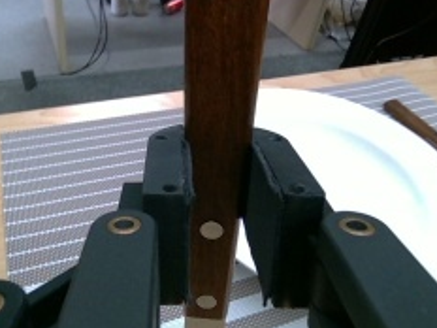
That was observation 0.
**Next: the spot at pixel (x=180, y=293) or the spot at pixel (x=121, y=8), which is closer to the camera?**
the spot at pixel (x=180, y=293)

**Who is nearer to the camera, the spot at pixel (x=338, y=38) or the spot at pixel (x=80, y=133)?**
the spot at pixel (x=80, y=133)

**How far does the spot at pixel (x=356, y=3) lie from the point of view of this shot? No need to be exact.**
211 centimeters

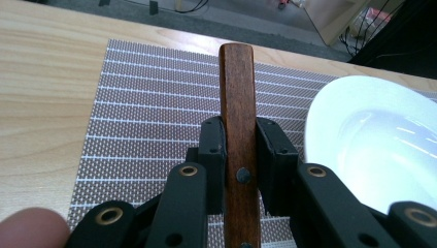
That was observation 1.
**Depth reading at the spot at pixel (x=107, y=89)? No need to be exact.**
15 centimeters

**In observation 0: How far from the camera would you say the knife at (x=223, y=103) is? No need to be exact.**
9 centimeters

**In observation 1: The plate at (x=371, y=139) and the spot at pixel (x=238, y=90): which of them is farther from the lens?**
the plate at (x=371, y=139)

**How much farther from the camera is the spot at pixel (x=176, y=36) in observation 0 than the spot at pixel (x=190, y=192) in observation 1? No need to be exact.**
193 centimeters

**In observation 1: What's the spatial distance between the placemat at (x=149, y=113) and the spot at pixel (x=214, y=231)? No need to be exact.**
8 centimeters

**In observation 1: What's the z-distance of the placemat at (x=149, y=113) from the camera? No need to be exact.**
15 centimeters

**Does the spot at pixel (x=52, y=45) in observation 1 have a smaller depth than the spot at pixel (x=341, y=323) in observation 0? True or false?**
false

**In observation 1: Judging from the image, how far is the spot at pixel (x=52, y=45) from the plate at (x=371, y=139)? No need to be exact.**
25 centimeters

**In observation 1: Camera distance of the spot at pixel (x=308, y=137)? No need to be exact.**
13 centimeters

